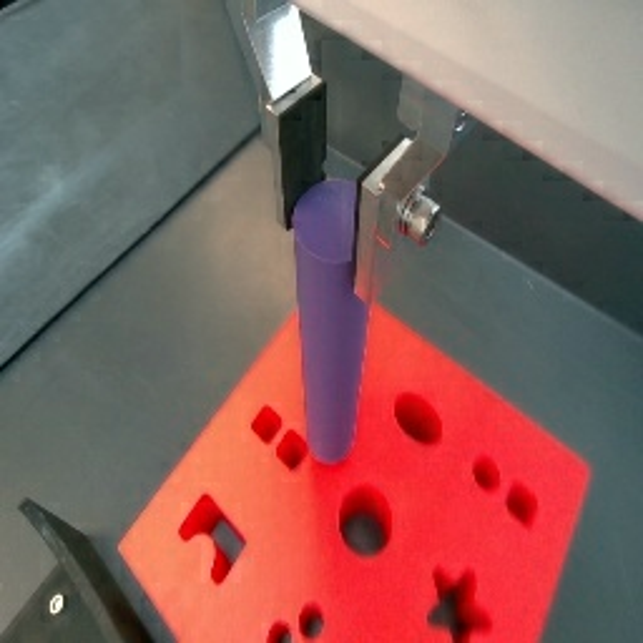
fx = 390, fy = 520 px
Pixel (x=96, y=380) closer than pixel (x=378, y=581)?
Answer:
no
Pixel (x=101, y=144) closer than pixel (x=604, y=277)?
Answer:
no
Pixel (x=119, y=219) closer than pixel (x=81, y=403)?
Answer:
no
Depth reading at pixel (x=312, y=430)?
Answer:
Pixel (x=312, y=430) sits about 0.232 metres away.
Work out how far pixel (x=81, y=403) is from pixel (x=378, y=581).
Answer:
Estimated: 0.286 metres.
